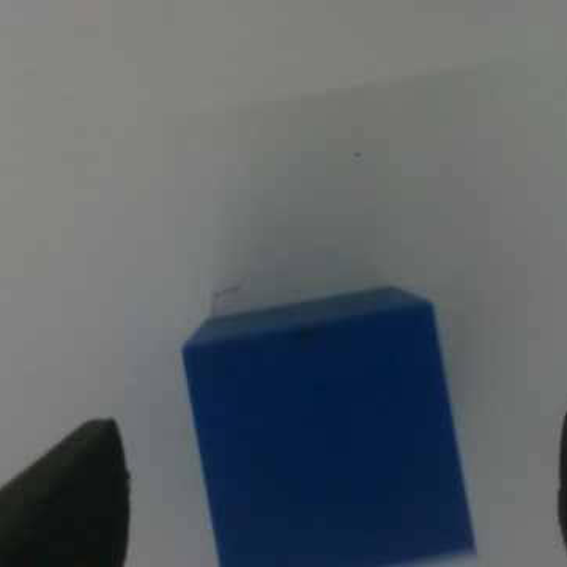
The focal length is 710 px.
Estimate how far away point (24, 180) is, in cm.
18.3
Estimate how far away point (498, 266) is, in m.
0.19
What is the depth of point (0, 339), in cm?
18.4
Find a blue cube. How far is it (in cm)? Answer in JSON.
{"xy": [317, 375], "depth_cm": 14.1}
